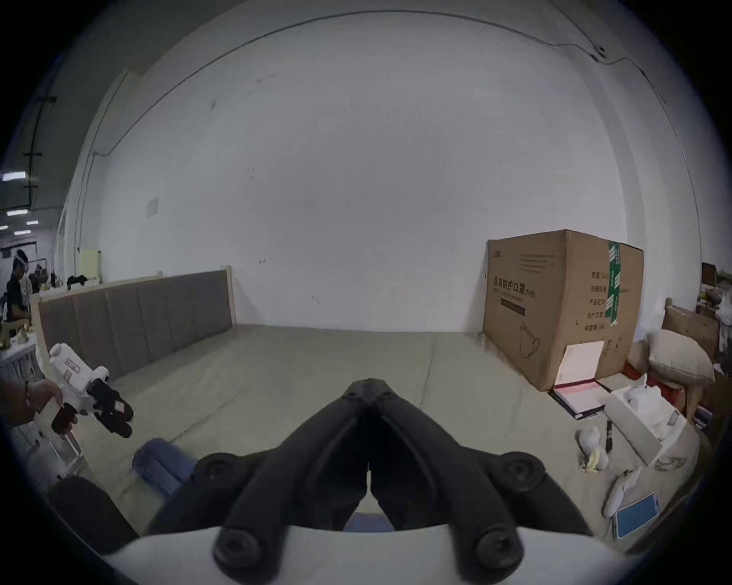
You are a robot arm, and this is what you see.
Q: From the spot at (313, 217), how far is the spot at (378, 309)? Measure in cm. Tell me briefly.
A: approx 60.9 centimeters
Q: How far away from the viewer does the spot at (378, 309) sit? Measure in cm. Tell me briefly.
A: Looks like 113.7 centimeters.
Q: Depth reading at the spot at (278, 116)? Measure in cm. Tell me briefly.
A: It's about 102.0 centimeters away.
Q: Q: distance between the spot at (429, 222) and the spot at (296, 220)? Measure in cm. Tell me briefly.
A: I'd say 71.2 centimeters.
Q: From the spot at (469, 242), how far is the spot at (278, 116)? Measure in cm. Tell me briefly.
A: Approximately 141.6 centimeters.
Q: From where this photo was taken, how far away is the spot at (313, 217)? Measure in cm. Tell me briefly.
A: The camera is 110.4 centimeters from the spot at (313, 217).
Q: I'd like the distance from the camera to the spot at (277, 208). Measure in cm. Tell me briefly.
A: About 112.1 centimeters.
